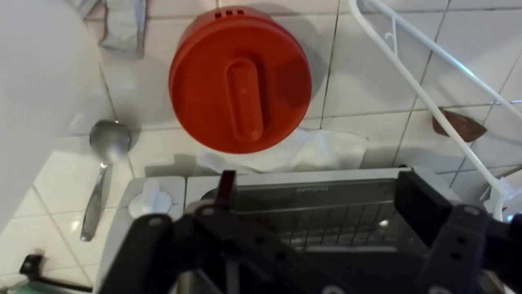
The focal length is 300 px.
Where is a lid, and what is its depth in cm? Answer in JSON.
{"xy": [239, 80], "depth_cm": 22.9}
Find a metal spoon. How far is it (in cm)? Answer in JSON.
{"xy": [109, 139], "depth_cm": 29.6}
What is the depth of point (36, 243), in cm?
39.9
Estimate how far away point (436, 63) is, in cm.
32.6
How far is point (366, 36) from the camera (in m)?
0.297
